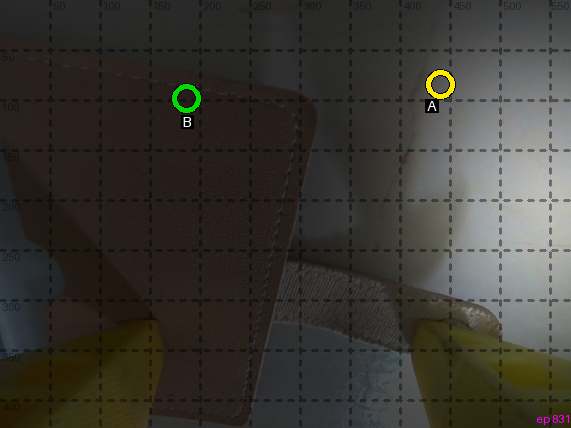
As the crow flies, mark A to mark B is 4.9 cm.
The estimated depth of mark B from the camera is 6.5 cm.
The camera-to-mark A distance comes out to 6.8 cm.
